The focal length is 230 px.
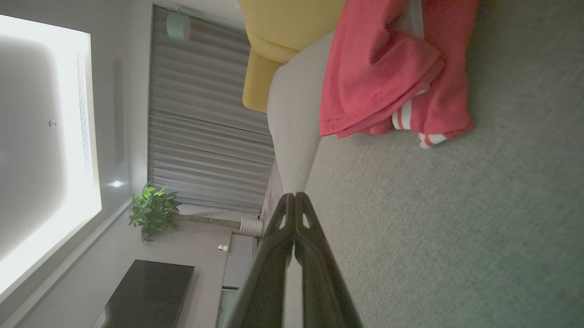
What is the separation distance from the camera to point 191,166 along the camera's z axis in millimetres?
3944

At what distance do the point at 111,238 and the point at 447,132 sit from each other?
398.2 centimetres

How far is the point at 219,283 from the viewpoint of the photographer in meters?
2.832

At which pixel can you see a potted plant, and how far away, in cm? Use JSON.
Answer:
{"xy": [153, 209], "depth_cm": 327.5}

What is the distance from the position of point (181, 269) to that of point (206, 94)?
256.4cm

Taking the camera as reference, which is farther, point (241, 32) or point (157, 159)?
point (157, 159)

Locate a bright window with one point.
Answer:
(40, 136)

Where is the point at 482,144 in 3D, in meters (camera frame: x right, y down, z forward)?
(0.105, -0.021, 0.121)

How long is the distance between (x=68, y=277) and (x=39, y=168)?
48.96 inches

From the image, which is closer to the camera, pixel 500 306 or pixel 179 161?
pixel 500 306

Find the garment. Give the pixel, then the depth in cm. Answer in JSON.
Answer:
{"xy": [379, 78], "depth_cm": 14.8}

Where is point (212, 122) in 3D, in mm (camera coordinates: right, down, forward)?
(-1310, -978, 3668)

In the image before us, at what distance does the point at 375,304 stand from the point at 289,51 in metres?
1.689

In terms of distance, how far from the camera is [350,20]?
0.623 feet

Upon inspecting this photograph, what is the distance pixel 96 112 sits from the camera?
2779 mm

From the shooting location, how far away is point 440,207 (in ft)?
0.460

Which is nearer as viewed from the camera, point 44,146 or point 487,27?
point 487,27

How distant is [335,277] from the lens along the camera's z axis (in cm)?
6.3

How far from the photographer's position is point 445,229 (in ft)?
0.439

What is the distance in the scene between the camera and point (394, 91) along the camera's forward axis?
0.477 ft
